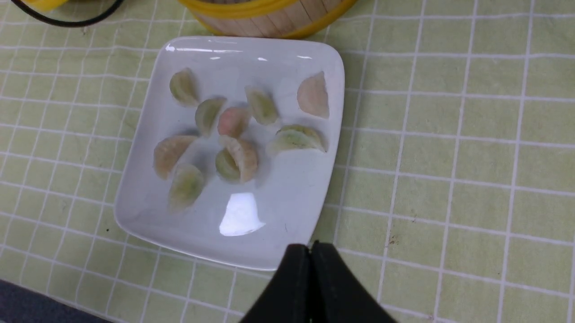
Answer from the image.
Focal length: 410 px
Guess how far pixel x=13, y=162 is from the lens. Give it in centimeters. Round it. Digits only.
55
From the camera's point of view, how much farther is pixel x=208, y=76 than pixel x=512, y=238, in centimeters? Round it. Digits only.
13
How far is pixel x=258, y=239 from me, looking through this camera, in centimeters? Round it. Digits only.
40
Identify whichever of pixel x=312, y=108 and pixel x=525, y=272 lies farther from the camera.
pixel x=312, y=108
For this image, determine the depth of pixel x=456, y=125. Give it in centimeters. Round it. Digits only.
37
